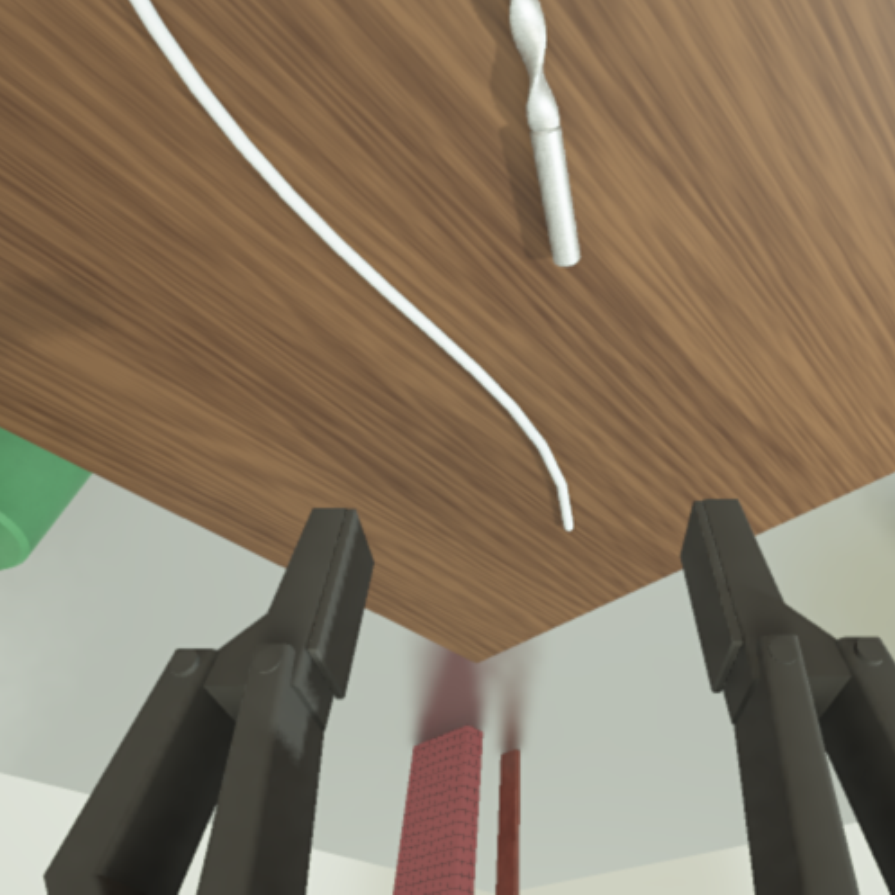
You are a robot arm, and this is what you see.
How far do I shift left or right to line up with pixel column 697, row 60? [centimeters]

Should be 6.1 centimeters right.

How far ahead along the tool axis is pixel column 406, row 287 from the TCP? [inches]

6.0 inches ahead.

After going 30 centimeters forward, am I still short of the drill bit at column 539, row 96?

No

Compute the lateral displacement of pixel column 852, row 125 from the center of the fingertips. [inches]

From here, 4.9 inches right.

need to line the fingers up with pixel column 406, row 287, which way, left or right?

Should be left.

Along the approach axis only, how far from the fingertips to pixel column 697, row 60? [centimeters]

Pixel column 697, row 60 is 15.3 centimeters ahead.

